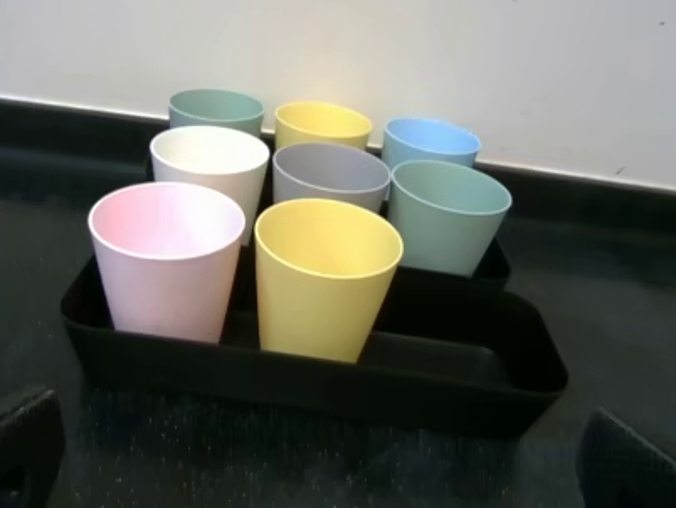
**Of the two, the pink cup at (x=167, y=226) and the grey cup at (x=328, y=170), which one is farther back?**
grey cup

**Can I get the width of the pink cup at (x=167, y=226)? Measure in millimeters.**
66

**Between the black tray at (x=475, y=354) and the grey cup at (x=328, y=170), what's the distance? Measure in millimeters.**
159

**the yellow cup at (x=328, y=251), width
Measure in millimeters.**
64

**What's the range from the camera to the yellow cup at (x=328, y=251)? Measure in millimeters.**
317

